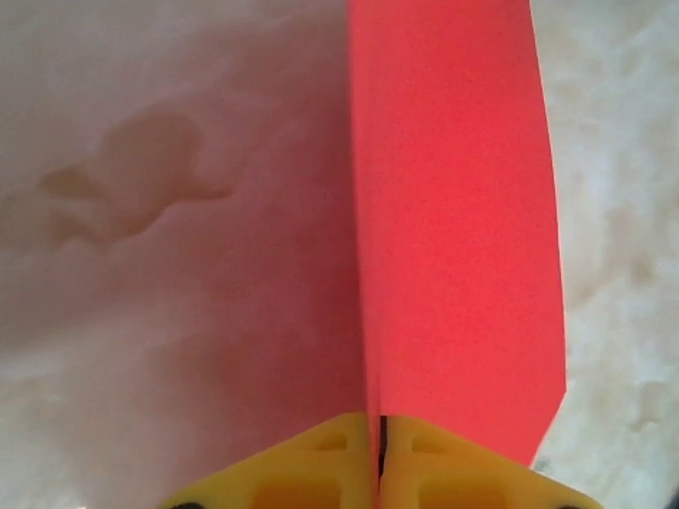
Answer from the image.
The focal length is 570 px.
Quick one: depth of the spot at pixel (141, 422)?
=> Approximately 145 millimeters
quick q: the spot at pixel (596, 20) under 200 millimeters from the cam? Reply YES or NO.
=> NO
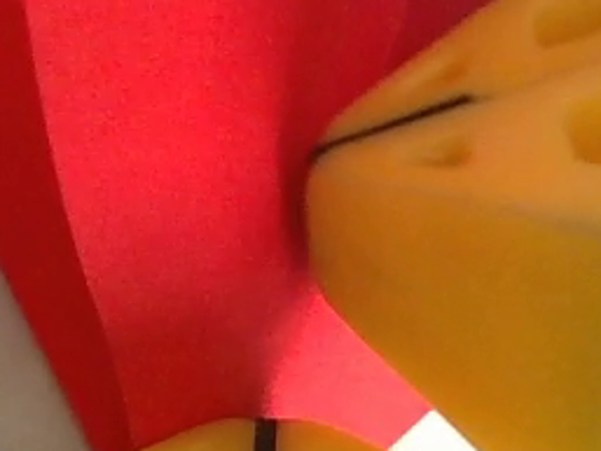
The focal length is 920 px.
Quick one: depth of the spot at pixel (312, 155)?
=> Approximately 86 millimeters
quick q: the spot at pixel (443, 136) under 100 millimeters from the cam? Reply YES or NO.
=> YES
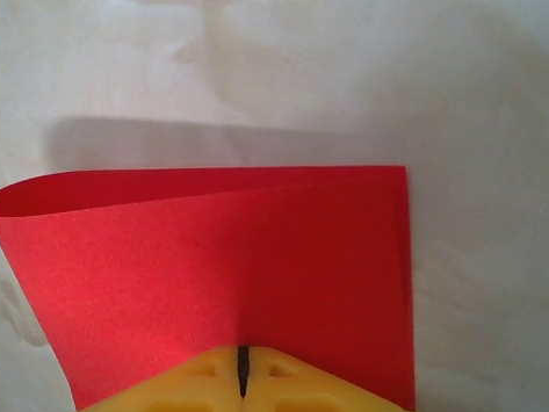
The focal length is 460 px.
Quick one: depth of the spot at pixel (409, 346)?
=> Approximately 77 millimeters
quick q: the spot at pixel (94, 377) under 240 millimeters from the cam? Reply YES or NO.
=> YES
